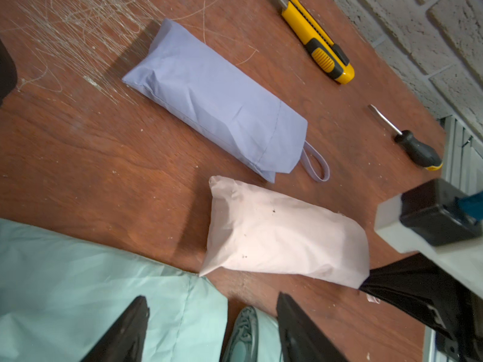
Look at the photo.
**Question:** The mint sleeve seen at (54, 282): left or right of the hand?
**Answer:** left

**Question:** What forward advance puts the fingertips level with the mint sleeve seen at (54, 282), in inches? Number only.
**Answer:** 1.1

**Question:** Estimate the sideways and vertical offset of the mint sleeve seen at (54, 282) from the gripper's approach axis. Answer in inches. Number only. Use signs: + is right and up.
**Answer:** [-4.1, -0.9]

